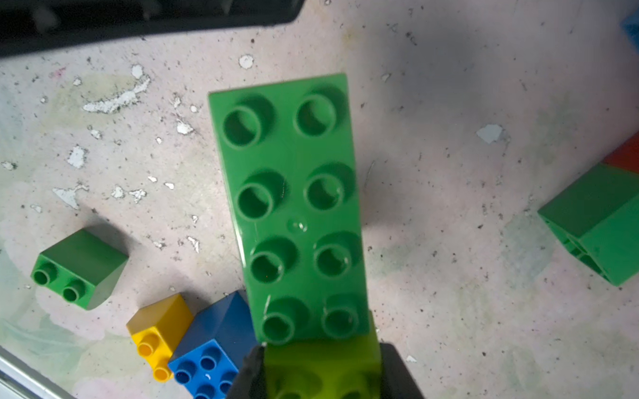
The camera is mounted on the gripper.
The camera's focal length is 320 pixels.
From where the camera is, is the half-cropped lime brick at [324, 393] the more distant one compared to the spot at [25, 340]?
No.
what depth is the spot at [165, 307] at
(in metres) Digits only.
0.193
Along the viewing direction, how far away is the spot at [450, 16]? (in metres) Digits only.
0.151
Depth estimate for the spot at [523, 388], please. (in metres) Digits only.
0.215
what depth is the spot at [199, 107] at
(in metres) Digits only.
0.168
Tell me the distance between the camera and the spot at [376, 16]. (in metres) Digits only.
0.152
